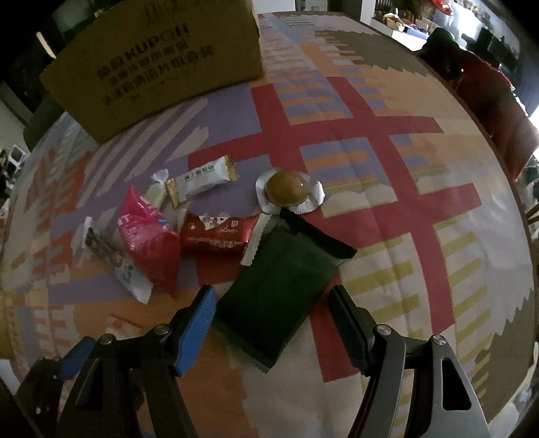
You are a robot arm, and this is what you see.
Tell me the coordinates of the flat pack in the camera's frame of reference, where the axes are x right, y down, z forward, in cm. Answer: (0.6, 3.3, 11.6)
